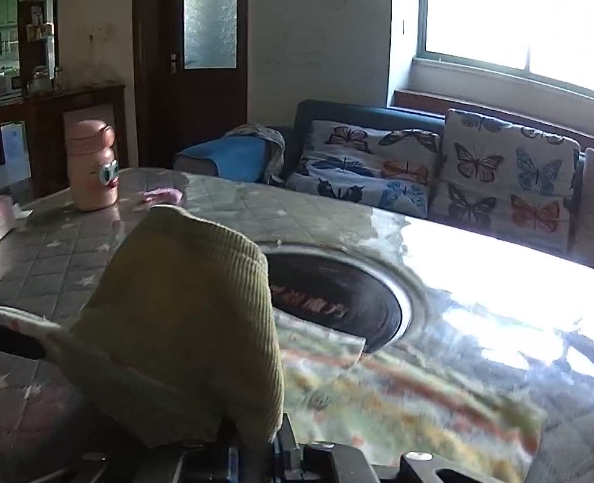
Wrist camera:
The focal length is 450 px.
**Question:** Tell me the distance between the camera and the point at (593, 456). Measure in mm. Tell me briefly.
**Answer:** Looks like 283 mm.

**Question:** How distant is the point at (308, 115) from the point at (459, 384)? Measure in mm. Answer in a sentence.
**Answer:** They're about 1994 mm apart.

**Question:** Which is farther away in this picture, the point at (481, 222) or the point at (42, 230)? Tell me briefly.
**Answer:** Farther: the point at (481, 222)

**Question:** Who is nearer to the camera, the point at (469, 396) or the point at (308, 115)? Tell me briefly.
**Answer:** the point at (469, 396)

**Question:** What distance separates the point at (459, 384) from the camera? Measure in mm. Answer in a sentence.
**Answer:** Its depth is about 360 mm.

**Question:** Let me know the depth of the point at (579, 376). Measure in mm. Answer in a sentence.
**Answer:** The depth is 383 mm.

